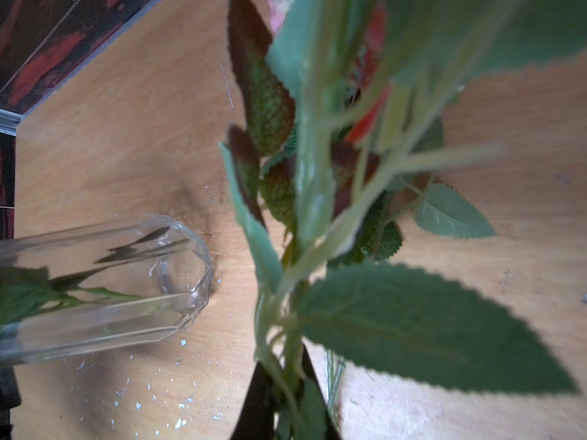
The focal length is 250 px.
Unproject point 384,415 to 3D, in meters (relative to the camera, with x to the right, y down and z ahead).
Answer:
(0.060, 0.122, 0.171)

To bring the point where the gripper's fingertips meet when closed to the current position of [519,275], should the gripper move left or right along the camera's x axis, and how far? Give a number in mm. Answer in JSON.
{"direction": "right", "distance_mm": 129}

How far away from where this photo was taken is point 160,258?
0.196 metres

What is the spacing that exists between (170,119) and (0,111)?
1.993 feet

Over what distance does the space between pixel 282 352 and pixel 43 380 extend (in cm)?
59.0

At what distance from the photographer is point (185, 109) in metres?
0.266

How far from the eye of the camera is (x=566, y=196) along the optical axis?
0.452 feet

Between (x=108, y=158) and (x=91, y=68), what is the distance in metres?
0.159

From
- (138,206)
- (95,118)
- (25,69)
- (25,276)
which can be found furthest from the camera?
(25,69)

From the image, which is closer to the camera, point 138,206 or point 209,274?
point 209,274

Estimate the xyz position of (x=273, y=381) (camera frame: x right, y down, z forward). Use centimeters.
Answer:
(-0.6, 4.5, 7.4)

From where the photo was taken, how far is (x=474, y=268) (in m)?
0.153

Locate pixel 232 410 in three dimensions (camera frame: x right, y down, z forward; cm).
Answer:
(-5.7, 16.4, 22.4)

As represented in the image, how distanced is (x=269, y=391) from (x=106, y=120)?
42.4 cm

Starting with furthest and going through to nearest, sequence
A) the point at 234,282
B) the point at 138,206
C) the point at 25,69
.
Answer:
the point at 25,69
the point at 138,206
the point at 234,282

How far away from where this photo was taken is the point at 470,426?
15.1cm

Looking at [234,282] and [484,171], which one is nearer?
[484,171]

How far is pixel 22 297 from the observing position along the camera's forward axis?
12.7 centimetres

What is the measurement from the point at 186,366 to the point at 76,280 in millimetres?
148

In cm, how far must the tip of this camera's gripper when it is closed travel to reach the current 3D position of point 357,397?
11.8

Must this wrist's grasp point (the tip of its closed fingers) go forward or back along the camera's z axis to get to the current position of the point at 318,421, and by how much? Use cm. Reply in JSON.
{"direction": "back", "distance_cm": 3.3}

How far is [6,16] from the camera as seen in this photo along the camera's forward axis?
0.322 m

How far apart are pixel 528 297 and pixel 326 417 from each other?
141 mm

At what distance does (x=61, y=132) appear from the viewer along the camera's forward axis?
16.17 inches

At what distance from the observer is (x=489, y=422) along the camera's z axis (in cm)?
14.8

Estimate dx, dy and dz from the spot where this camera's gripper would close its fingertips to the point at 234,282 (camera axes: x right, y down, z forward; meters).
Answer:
(-0.049, 0.004, 0.133)

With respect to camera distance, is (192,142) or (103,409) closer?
(192,142)
